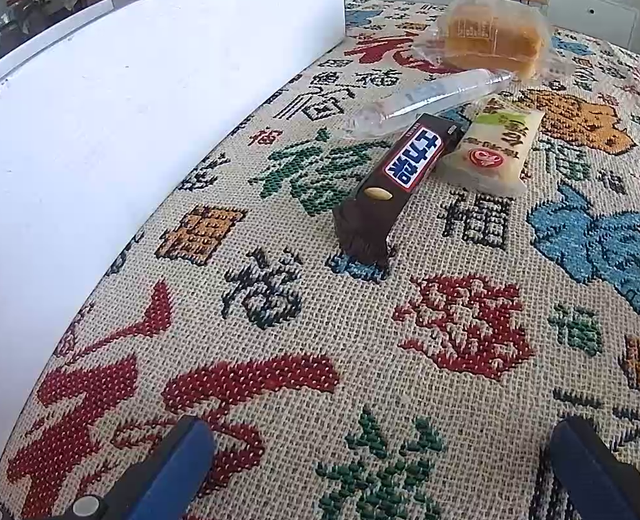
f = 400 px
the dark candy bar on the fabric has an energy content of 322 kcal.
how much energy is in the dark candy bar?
322 kcal
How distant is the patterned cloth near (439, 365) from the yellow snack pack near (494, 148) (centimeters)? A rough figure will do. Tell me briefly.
roughly 12 cm
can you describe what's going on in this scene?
a few wrapped snacks, including a dark candy bar and a piece of bread in clear plastic, are lying on a woven fabric covered in colourful chinese characters. there's also a clear plastic item among them, and a white panel runs along the left side.
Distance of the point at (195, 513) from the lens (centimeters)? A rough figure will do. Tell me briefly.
Roughly 10 cm from the viewpoint.
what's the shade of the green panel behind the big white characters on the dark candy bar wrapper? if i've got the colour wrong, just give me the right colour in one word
blue
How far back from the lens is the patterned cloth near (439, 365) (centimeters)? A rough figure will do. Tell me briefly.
12 cm.
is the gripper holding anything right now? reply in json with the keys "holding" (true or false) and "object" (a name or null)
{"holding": false, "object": null}
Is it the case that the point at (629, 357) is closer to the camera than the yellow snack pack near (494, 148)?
Yes.
